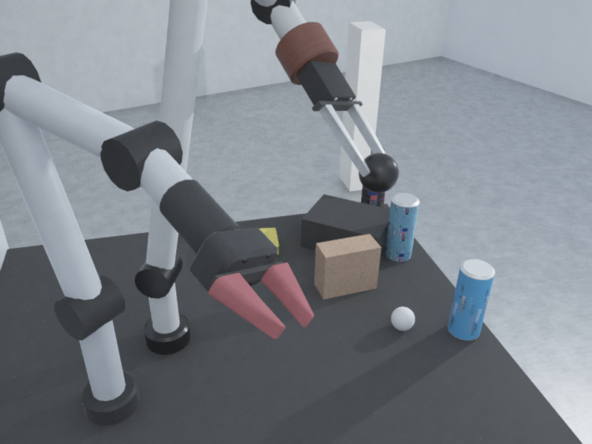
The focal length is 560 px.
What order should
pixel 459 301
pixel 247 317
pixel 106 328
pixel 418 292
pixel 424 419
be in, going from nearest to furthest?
pixel 247 317, pixel 106 328, pixel 424 419, pixel 459 301, pixel 418 292

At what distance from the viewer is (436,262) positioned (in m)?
2.167

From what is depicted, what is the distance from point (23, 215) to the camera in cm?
241.8

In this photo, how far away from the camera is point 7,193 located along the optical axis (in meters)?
2.586

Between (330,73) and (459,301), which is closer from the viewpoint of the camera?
(330,73)

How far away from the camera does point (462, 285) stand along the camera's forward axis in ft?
2.878

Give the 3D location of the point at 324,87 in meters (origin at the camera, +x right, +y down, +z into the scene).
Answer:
(0.036, -0.170, 0.703)

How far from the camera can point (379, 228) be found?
109.7cm

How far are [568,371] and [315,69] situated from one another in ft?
4.666

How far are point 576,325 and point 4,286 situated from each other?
171.7cm

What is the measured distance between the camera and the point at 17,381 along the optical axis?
835mm

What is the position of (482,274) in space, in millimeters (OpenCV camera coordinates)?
(288, 82, 859)

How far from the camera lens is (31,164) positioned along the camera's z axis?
0.614 metres

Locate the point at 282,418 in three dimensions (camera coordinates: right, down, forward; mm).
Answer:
(-19, 278, 785)

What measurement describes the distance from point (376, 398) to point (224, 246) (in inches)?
17.48

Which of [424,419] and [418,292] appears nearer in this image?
[424,419]

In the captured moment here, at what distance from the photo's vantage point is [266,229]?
1160 mm

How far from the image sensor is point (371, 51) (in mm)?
2323

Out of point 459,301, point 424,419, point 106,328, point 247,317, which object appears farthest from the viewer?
point 459,301

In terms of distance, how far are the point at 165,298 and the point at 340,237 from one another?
0.397 meters

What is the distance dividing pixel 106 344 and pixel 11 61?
1.172 feet

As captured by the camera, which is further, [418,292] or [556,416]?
[418,292]

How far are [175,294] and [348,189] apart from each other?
1884 millimetres
